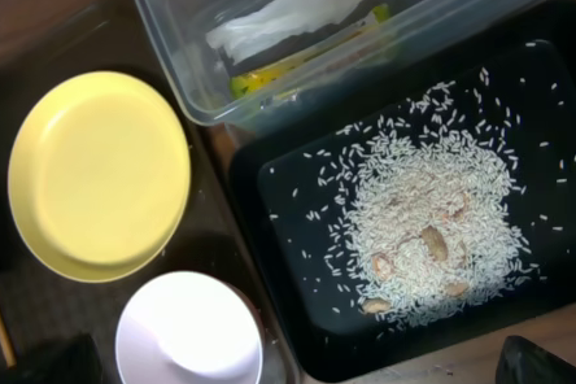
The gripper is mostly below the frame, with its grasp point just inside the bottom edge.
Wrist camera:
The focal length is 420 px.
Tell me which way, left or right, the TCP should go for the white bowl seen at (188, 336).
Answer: left
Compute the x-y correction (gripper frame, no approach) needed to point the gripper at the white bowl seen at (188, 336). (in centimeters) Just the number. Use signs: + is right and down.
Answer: [-9.0, 17.0]
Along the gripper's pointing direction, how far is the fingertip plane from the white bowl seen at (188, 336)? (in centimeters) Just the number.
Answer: 21.1
